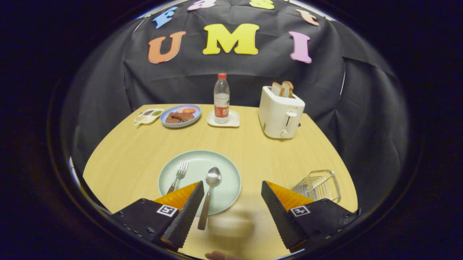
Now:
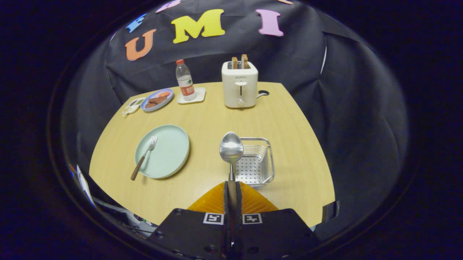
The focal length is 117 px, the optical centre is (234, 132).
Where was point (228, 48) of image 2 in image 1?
[258, 70]
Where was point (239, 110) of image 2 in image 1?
[279, 141]
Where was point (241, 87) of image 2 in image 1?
[289, 118]
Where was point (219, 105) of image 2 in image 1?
[257, 133]
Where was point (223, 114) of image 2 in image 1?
[264, 144]
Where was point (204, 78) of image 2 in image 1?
[231, 100]
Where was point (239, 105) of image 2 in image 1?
[281, 136]
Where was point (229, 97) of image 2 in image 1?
[274, 126]
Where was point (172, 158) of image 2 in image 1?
[214, 193]
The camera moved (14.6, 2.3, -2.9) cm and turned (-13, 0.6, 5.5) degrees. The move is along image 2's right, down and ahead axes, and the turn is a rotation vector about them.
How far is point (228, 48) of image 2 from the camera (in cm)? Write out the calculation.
Same point in image 1: (258, 70)
Lens distortion: too large to triangulate
Estimated depth ≈ 54.1 cm
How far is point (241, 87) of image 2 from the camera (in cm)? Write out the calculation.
Same point in image 1: (289, 118)
Lens distortion: too large to triangulate
Estimated depth ≈ 36.3 cm
